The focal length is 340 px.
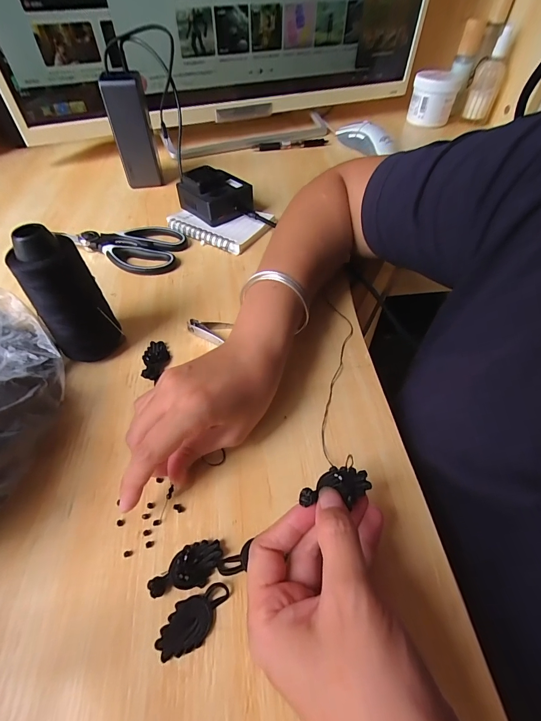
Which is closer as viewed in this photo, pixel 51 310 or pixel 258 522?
pixel 258 522

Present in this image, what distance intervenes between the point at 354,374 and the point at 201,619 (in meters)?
0.205

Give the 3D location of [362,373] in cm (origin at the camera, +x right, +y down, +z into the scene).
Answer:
(8.1, 1.2, 30.0)

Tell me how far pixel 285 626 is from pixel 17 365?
247mm

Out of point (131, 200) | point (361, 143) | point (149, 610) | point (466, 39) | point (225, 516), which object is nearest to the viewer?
point (149, 610)

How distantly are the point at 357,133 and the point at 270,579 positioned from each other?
684 millimetres

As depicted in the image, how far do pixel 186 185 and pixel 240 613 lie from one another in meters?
0.447

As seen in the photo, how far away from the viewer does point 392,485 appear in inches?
9.31

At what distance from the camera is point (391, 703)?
117mm

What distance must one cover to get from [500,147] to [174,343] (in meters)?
0.285

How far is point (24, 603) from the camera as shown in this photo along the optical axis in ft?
0.637

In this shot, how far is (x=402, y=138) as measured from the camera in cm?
72.3

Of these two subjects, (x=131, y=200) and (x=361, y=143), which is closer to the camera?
(x=131, y=200)

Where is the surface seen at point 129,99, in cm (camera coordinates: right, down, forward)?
(-18.1, -33.6, 43.4)

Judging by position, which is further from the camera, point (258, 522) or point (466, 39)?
point (466, 39)

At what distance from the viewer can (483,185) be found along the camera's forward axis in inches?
8.69

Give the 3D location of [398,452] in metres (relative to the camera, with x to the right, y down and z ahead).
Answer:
(0.095, 0.068, 0.251)

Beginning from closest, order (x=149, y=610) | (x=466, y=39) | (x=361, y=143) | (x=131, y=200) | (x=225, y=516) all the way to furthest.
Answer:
(x=149, y=610) < (x=225, y=516) < (x=131, y=200) < (x=361, y=143) < (x=466, y=39)

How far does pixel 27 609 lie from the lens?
0.630ft

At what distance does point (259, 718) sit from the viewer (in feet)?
0.546

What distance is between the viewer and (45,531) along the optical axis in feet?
0.712

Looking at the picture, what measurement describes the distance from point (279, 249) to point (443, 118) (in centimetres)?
67.5

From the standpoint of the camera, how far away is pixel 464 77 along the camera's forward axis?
0.684m
